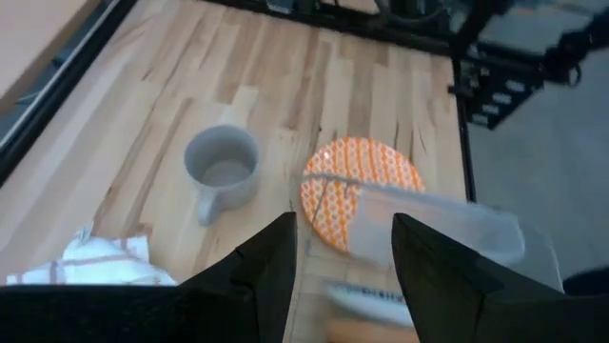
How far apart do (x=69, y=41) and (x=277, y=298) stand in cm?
78.0

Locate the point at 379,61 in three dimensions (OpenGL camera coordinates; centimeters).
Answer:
(16.4, 25.6, -69.7)

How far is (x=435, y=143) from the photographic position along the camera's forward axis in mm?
608

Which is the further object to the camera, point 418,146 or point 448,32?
point 448,32

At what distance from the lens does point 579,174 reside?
150.0cm

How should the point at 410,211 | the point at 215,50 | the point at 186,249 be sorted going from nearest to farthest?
the point at 410,211 < the point at 186,249 < the point at 215,50

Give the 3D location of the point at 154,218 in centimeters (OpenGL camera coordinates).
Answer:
(-22.9, -6.6, -46.1)

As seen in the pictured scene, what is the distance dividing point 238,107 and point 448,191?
0.420 metres

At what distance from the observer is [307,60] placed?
0.668 metres

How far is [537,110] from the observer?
1674 millimetres

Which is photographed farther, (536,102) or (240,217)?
(536,102)

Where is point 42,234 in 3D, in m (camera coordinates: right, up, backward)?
(-0.373, -0.085, -0.428)

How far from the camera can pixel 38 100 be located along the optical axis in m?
0.517

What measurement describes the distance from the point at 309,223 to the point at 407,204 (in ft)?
0.541

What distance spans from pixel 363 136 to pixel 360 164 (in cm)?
7.8

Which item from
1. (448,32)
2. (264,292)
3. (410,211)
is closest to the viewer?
(264,292)

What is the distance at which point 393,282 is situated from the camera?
1.518 feet

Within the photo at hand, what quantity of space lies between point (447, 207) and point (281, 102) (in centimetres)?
36.4

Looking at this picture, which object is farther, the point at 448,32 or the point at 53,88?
the point at 448,32

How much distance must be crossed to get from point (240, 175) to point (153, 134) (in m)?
0.172

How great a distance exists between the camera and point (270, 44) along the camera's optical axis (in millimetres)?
677

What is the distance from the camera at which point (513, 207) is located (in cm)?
137.7

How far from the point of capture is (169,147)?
1.709ft
